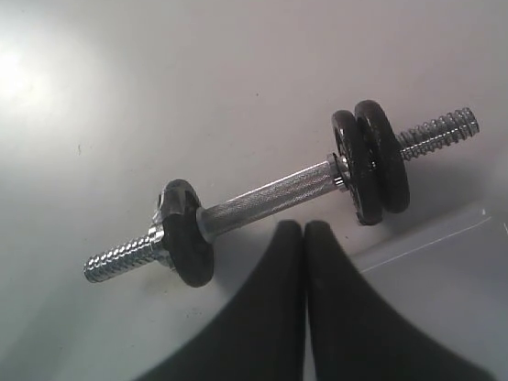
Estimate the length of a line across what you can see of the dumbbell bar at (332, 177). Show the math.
Real size: about 36.5 cm
Edges: (89, 280), (474, 118)
Apparent size = sqrt((474 - 89)^2 + (280 - 118)^2) = 418 px
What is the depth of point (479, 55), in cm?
45.0
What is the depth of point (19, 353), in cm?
44.9
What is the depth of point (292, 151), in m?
0.464
